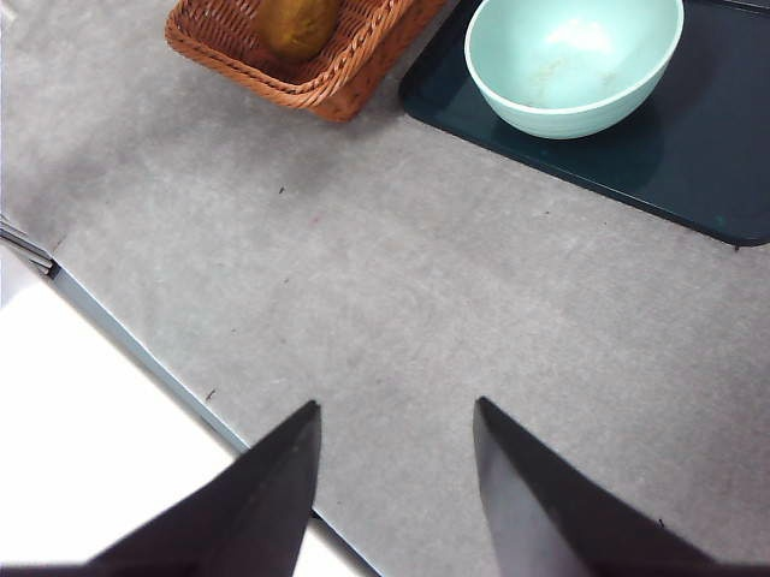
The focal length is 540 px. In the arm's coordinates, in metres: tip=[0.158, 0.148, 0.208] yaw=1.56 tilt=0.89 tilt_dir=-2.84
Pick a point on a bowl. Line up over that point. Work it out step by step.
Bowl: at (562, 69)
Going straight down, the gripper lands at: (520, 499)
Offset right in the picture ≈ 0.056 m
Offset up in the picture ≈ 0.269 m
Picture right, in the arm's axes = (cos(yaw), sin(yaw)) = (cos(1.56), sin(1.56)) = (0.011, 1.000)
Picture up, in the arm's axes = (-sin(yaw), cos(yaw)) = (-1.000, 0.011)
Move = offset right × picture right + offset up × picture up = 0.056 × (0.011, 1.000) + 0.269 × (-1.000, 0.011) = (-0.268, 0.059) m
Target = tip + move = (0.158, 0.148) + (-0.268, 0.059) = (-0.110, 0.207) m
Distance to move = √((-0.268)² + 0.059²) = 0.274 m
Lined up before the move (within 0.02 m)? 0.274 ≥ 0.02, so no
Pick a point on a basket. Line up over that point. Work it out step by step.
Basket: at (209, 30)
Going straight down, the gripper lands at: (520, 499)
Offset right in the picture ≈ -0.212 m
Offset up in the picture ≈ 0.365 m
Picture right, in the arm's axes = (cos(yaw), sin(yaw)) = (cos(1.56), sin(1.56)) = (0.011, 1.000)
Picture up, in the arm's axes = (-sin(yaw), cos(yaw)) = (-1.000, 0.011)
Move = offset right × picture right + offset up × picture up = -0.212 × (0.011, 1.000) + 0.365 × (-1.000, 0.011) = (-0.367, -0.208) m
Target = tip + move = (0.158, 0.148) + (-0.367, -0.208) = (-0.209, -0.060) m
Distance to move = √((-0.367)² + (-0.208)²) = 0.422 m
Lined up before the move (within 0.02 m)? 0.422 ≥ 0.02, so no
